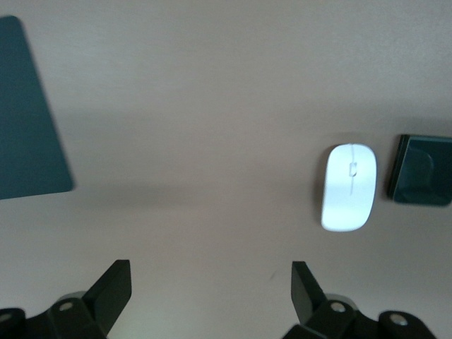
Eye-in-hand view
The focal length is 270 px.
**Question:** To bring the phone toward the mouse, should the gripper drag it leftward in the image? Return JSON.
**Answer:** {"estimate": "yes"}

**Question:** If the arm reached for the image centre instead of the phone, which way would it be off from the phone, left or right? Return JSON.
**Answer:** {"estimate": "left"}

